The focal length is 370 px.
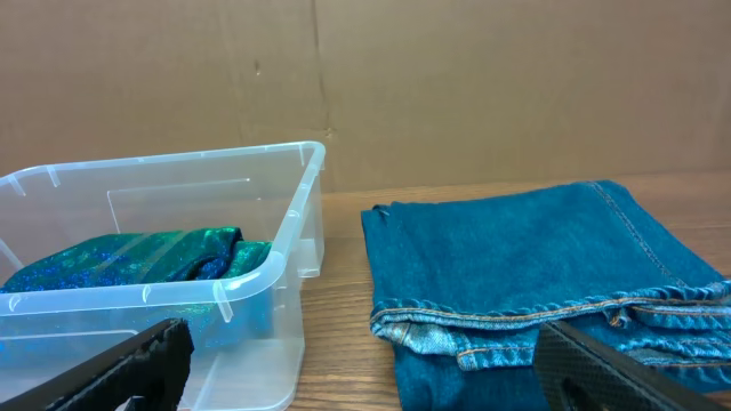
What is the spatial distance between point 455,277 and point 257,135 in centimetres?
43.2

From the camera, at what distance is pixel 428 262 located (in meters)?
0.339

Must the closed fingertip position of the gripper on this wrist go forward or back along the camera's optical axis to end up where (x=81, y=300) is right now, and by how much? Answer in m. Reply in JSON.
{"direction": "forward", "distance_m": 0.117}

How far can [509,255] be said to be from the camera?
345 mm

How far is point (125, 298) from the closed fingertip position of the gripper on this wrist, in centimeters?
17.9

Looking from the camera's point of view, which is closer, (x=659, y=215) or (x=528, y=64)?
(x=659, y=215)

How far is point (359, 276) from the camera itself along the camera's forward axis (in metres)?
0.428

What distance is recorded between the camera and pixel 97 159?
660mm

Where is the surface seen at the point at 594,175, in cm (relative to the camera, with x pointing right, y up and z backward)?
(38.5, 4.8, -60.9)

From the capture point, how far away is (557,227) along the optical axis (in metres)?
0.350

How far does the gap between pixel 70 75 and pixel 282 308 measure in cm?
61.8

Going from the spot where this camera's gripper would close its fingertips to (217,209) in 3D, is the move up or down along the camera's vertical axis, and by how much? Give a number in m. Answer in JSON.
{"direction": "up", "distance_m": 0.028}

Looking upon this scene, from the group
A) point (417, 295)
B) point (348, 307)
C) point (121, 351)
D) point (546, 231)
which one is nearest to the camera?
point (121, 351)

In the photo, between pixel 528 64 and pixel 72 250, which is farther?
pixel 528 64

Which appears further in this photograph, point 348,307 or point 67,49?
point 67,49

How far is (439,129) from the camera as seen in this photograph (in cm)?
59.6

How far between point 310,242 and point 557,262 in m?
0.236

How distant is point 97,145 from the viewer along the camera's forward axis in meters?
0.649

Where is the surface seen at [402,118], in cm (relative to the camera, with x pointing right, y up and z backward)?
(6.5, 13.7, -59.4)

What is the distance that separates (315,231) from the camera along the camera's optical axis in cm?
41.2

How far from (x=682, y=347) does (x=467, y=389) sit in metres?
0.145

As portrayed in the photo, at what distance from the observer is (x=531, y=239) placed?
0.351 metres

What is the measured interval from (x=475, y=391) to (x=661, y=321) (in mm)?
138

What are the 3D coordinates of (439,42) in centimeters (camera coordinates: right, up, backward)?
(11.3, 23.8, -54.4)

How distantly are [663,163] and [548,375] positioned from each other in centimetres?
67.6

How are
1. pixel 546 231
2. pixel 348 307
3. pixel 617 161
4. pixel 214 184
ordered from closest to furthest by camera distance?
pixel 546 231 → pixel 348 307 → pixel 214 184 → pixel 617 161

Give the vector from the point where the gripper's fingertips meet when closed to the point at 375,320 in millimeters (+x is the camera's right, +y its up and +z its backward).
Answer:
(10, -51, -178)
